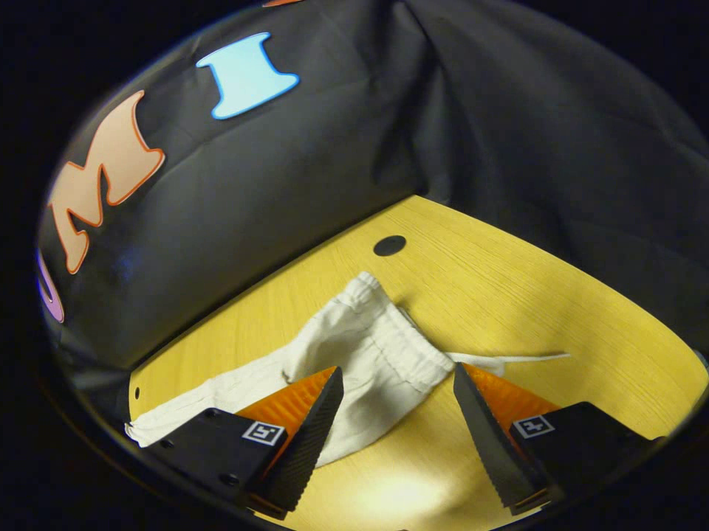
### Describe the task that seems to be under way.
The gripper seems to be handling a piece of fabric on a tabletop, perhaps to fold or straighten it.

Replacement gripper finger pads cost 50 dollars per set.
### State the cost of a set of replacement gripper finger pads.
A set of replacement gripper finger pads costs 50 dollars.

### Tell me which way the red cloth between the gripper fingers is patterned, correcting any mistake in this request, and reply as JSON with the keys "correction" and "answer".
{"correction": "The cloth is white, not red.", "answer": "It looks plain, with no printed pattern."}

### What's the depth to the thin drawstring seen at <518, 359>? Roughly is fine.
~0.16 m

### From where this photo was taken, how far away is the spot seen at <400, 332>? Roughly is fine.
~0.20 m

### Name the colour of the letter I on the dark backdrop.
The letter I is light blue.

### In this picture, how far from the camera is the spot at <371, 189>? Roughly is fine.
~0.45 m

